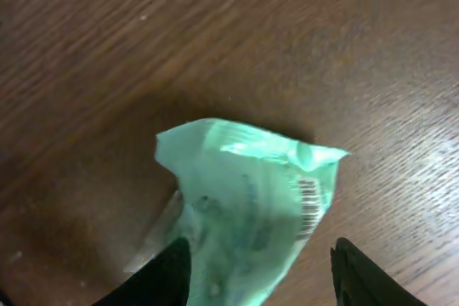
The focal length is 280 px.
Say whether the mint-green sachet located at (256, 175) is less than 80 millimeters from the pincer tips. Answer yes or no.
yes
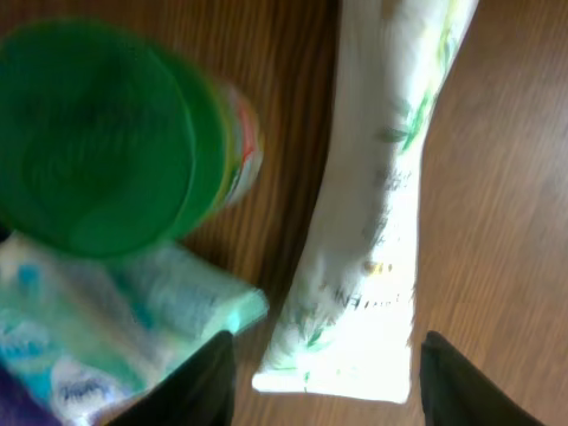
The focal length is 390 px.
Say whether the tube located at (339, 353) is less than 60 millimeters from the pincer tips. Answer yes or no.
no
